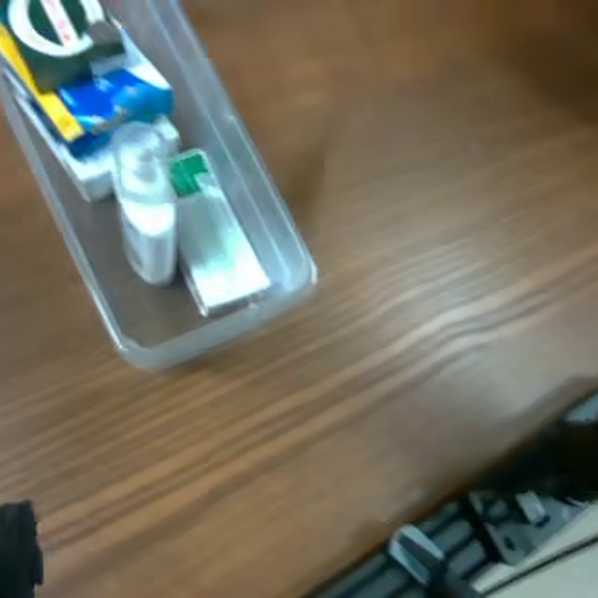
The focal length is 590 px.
How far must you still advance to be level with the container at (162, 345)? Report lengths in cm. Return JSON.

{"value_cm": 31.2}

how far is the container at (162, 345) off the gripper centerline, left or right? Report lengths in cm. Return JSON. Positive means right.

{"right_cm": -12.2}

Along the gripper's forward direction, how far do the fingertips have left to the black rail at (472, 562)? Report lengths in cm. Return JSON.

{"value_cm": 24.0}

left shift needed to align gripper with the black rail at (472, 562)? Return JSON.

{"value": false}

Using the camera on the wrist, should the hand be nudged up or down to point right at the black rail at (472, 562)? Return JSON.

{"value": "down"}

